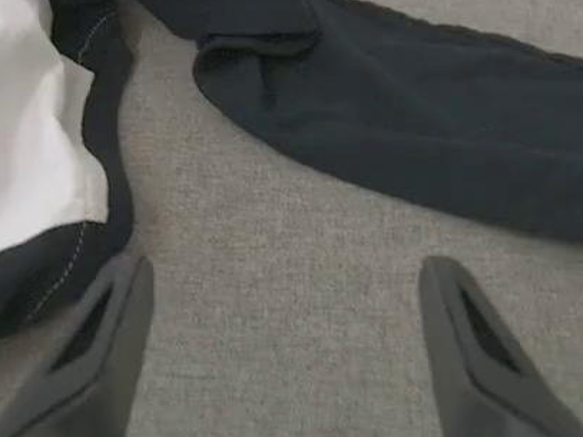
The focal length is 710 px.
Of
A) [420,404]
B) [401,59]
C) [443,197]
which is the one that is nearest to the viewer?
[420,404]

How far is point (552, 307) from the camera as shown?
0.233 m

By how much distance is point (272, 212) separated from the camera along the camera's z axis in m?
0.257

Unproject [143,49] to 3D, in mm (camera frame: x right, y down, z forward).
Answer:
(-66, -75, 309)

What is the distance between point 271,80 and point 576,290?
0.136 meters

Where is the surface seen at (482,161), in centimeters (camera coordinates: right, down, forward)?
(6.7, -2.0, 25.2)

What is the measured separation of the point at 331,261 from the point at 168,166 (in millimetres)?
74

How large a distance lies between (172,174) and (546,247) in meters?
0.138

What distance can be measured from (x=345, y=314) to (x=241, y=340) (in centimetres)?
3.5

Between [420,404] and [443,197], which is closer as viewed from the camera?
[420,404]

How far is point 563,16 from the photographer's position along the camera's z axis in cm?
31.7

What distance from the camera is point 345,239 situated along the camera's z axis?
0.820 feet

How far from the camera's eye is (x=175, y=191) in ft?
0.862

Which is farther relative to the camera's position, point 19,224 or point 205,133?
point 205,133

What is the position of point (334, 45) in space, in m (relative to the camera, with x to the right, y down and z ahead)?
(0.017, -0.070, 0.281)

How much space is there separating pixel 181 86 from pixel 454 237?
0.129 meters

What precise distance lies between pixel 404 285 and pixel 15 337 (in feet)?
0.425

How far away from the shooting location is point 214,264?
24.6 centimetres

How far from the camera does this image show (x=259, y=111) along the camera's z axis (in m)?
0.269

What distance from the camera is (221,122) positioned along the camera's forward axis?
0.281 metres

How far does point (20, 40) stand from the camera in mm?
240

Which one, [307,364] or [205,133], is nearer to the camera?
[307,364]

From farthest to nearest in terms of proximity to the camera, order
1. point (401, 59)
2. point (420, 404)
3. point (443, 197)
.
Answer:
point (401, 59), point (443, 197), point (420, 404)
